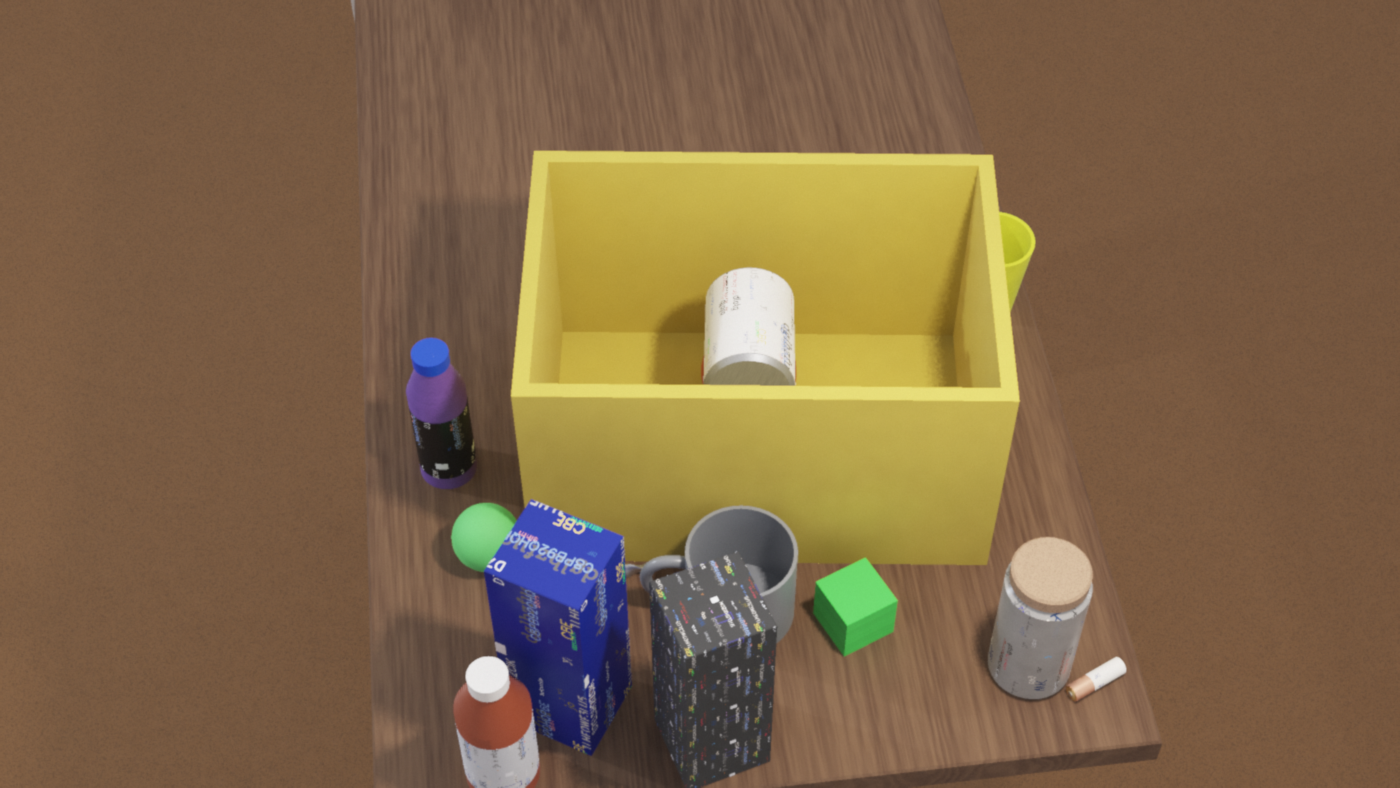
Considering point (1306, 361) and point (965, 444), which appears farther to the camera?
point (1306, 361)

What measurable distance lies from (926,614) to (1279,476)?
1372 mm

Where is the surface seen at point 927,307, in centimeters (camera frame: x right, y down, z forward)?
(20.3, -7.7, 178.5)

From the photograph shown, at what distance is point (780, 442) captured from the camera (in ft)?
5.037

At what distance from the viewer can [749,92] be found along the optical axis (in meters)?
2.020

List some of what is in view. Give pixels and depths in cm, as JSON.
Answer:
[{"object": "can", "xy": [749, 330], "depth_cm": 160.4}, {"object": "ball", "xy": [481, 534], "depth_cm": 161.9}]

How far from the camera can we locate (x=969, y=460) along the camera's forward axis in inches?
61.01

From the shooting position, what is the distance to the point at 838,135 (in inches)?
78.00

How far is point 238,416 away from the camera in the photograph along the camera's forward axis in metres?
2.917

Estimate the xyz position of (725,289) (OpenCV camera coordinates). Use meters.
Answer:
(0.021, -0.086, 1.647)

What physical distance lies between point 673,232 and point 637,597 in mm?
315

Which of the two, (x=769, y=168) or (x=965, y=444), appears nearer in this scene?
(x=965, y=444)

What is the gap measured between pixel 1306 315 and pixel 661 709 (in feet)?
5.957

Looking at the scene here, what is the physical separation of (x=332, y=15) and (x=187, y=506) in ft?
3.432

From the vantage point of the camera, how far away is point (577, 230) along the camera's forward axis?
171.3cm

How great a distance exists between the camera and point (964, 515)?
63.30 inches

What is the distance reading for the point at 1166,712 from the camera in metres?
2.608

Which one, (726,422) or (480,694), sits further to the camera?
(726,422)
